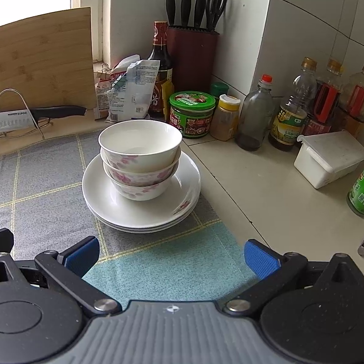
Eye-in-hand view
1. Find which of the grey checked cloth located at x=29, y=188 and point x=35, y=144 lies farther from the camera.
Point x=35, y=144.
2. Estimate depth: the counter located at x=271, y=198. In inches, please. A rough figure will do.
About 16 in.
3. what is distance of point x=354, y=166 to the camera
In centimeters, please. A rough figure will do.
About 46 cm.
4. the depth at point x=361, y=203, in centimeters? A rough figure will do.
About 37 cm.
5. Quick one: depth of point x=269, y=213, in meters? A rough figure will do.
About 0.37 m.
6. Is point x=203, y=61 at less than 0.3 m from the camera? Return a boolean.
False
